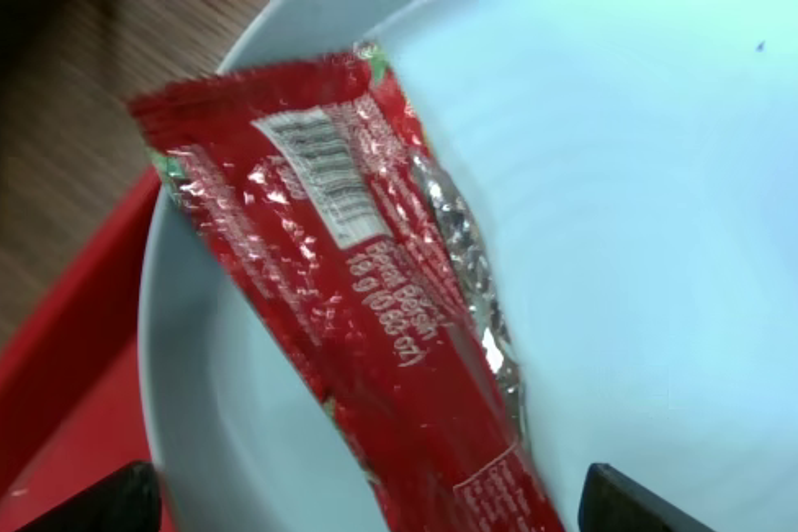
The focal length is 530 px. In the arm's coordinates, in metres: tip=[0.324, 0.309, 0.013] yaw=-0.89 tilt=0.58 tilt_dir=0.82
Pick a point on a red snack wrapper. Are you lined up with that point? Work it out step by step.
Red snack wrapper: at (285, 138)
Where the gripper would land: (374, 475)
Offset right in the image ~ -0.017 m
Offset up in the image ~ 0.066 m
Image right, in the arm's axes = (cos(yaw), sin(yaw)) = (cos(-0.89), sin(-0.89)) = (0.629, -0.777)
Image up, in the arm's axes = (-sin(yaw), cos(yaw)) = (0.777, 0.629)
Move = offset right * image right + offset up * image up = -0.017 * (0.629, -0.777) + 0.066 * (0.777, 0.629) = (0.041, 0.055) m
Target = tip + move = (0.324, 0.309) + (0.041, 0.055) = (0.365, 0.364) m
Distance to move = sqrt(0.041**2 + 0.055**2) = 0.069 m
Lined up (within 0.02 m)? 0.069 >= 0.02, so no
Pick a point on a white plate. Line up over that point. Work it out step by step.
White plate: at (663, 131)
Where the gripper would land: (374, 475)
Offset right in the image ~ 0.064 m
Offset up in the image ~ 0.074 m
Image right, in the arm's axes = (cos(yaw), sin(yaw)) = (cos(-0.89), sin(-0.89)) = (0.629, -0.777)
Image up, in the arm's axes = (-sin(yaw), cos(yaw)) = (0.777, 0.629)
Move = offset right * image right + offset up * image up = 0.064 * (0.629, -0.777) + 0.074 * (0.777, 0.629) = (0.098, -0.003) m
Target = tip + move = (0.324, 0.309) + (0.098, -0.003) = (0.422, 0.306) m
Distance to move = sqrt(0.098**2 + (-0.003)**2) = 0.098 m
Lined up to begin with (within 0.02 m)? 0.098 >= 0.02, so no
